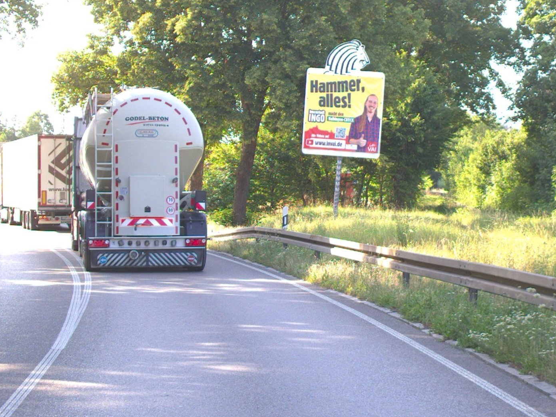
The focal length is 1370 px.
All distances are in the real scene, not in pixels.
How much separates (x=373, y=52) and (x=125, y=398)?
113ft

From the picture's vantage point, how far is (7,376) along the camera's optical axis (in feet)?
38.5

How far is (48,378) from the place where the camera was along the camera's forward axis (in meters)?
11.6

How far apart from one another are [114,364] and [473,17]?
2496 inches

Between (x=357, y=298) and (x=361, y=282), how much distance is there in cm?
145

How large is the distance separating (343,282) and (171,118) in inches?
249

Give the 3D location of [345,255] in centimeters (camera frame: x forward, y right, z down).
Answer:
(2797, 139, 95)

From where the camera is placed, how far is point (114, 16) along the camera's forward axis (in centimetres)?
4923

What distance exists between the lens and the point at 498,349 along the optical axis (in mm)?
12890

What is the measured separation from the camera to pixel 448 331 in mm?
15236

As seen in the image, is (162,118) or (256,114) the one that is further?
(256,114)

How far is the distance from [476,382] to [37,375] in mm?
3726

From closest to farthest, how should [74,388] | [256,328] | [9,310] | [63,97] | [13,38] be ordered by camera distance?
[74,388] < [256,328] < [9,310] < [13,38] < [63,97]

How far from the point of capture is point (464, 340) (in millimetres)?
14405

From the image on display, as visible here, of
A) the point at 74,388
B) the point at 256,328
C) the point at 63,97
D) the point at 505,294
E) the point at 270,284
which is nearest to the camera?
the point at 74,388

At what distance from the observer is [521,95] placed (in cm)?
7734

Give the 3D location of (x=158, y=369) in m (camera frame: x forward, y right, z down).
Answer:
(12.27, -1.07, 1.43)

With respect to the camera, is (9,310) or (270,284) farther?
(270,284)

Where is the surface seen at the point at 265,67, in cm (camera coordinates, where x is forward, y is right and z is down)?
(4488, -41, -459)

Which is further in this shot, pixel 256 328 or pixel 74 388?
pixel 256 328

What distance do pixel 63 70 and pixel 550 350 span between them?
3901 centimetres

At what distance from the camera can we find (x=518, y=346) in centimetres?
1248

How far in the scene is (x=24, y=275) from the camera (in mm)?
26523
